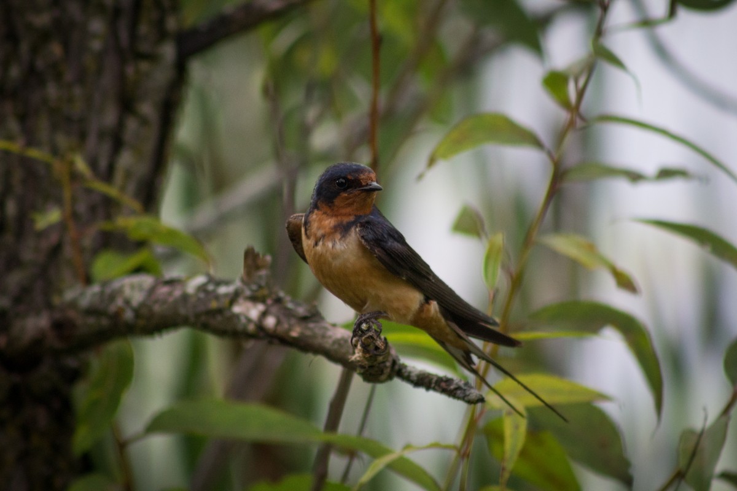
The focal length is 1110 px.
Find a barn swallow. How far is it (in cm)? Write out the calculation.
Position in the image: (386, 269)
Edge pixels: (311, 200), (563, 417)
Apparent size = √((563 - 311)² + (417 - 200)²) = 333 px
Actual size ≈ 14.3 cm
Depth = focal length · actual size / apparent size = 1110 · 14.3 / 333 = 47.7 cm
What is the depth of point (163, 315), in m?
0.515
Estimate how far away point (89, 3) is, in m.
0.649
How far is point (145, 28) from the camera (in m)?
0.662
